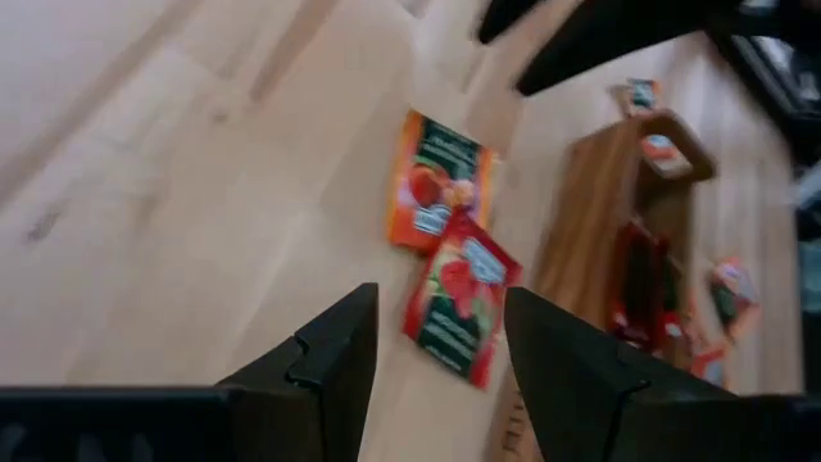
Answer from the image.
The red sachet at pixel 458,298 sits 11 cm from the gripper's fingertips.
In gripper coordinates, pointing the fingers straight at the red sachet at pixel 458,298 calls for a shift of 1 cm right and 5 cm down.
